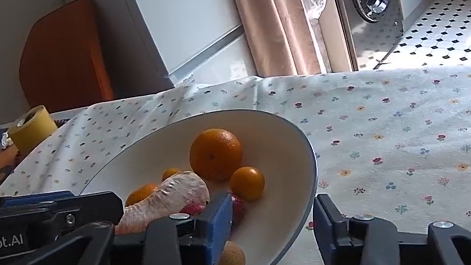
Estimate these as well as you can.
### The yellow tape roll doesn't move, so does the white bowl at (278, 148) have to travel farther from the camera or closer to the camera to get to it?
Farther

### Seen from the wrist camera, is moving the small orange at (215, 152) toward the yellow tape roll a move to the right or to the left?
Left

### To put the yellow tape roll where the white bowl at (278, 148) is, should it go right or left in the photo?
Right

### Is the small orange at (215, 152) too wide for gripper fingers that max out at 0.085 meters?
No

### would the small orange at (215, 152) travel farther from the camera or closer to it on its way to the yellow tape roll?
Farther

